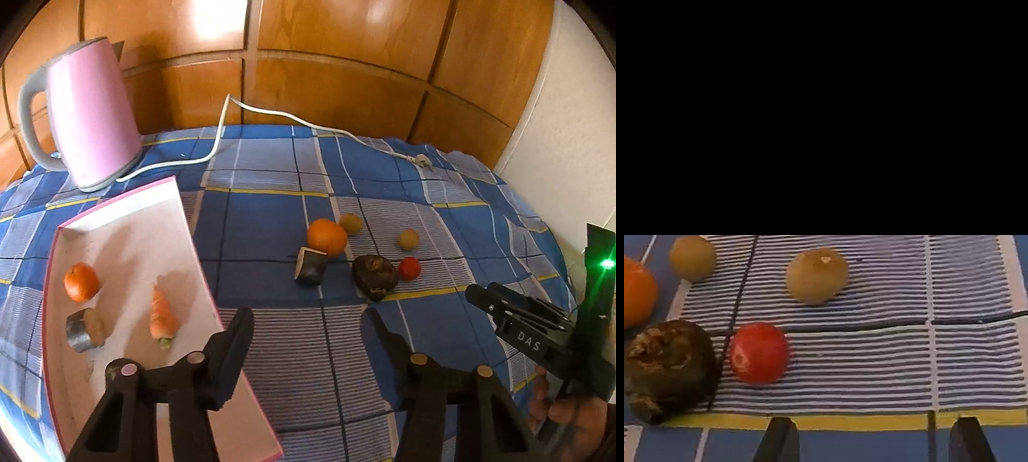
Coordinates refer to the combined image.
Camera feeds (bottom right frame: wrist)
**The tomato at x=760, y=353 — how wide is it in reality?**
2.6 centimetres

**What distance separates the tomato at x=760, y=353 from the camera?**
18.0 centimetres

